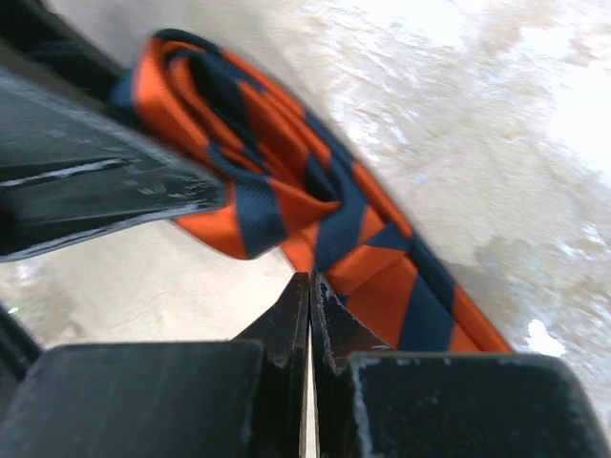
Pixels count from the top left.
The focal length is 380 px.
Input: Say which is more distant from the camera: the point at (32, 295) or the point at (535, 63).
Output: Looks like the point at (32, 295).
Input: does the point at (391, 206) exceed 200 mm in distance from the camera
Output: No.
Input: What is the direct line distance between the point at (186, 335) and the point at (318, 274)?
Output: About 120 mm, straight-line.
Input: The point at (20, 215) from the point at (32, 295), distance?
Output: Close to 215 mm.
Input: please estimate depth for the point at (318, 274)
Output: The point at (318, 274) sits about 143 mm away.
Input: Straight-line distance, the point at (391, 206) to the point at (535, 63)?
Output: Roughly 65 mm.
